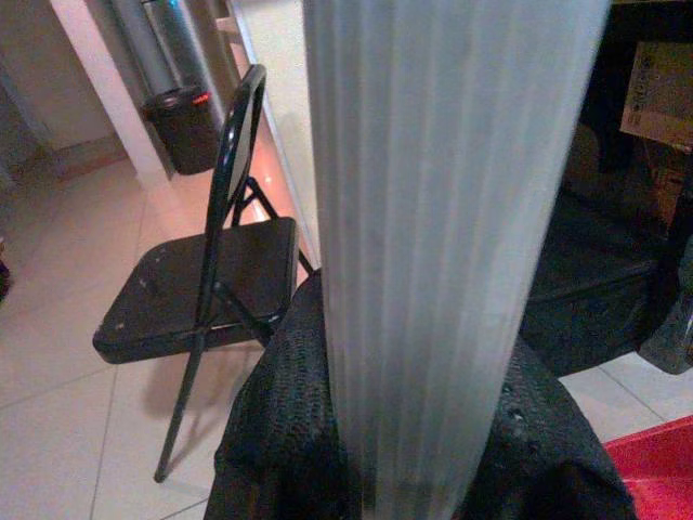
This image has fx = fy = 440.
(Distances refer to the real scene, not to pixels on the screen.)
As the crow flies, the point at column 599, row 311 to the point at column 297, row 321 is 924 mm.
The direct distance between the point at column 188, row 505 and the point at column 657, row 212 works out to 1104 mm.
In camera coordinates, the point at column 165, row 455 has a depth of 876 mm.
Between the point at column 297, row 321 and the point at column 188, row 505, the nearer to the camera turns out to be the point at column 297, row 321.
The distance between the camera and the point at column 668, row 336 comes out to 852 mm.
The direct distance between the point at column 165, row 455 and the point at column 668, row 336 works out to 1025 mm.
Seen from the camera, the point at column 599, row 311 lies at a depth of 841 mm.
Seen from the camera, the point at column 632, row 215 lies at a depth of 923 mm.
